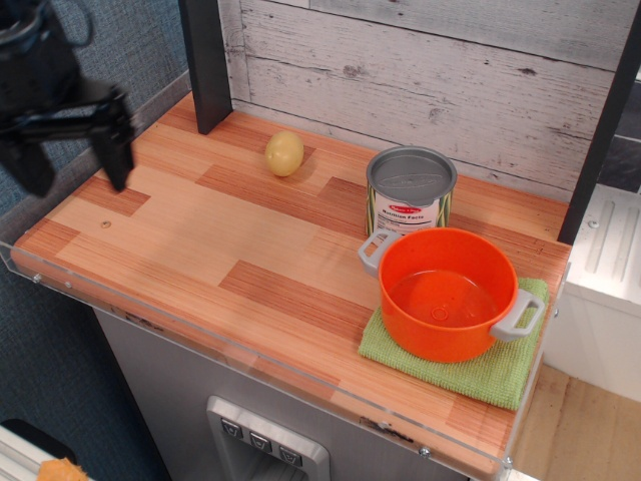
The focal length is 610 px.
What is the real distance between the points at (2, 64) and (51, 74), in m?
0.025
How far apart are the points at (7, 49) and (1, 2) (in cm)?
2.2
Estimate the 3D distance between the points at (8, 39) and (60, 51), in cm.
4.5
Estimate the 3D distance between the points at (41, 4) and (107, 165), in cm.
9.3
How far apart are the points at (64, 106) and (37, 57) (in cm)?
2.8
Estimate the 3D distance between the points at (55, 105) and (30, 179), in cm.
6.3
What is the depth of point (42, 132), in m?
0.358
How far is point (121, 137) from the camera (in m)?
0.361
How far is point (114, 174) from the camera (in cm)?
36.9
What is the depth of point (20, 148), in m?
0.368
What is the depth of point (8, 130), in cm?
36.0
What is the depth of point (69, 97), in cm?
34.2
